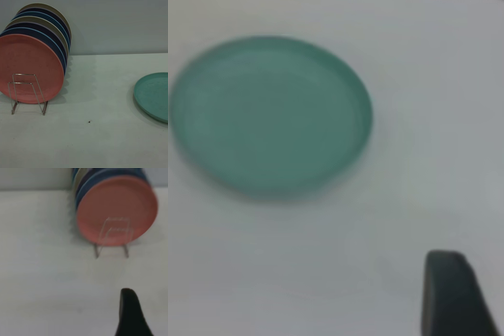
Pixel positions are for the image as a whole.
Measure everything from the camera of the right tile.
Measured across, the green plate at (271, 116) comes to 20.6 centimeters.
The green plate at (271, 116) is at a depth of 60.8 centimeters.
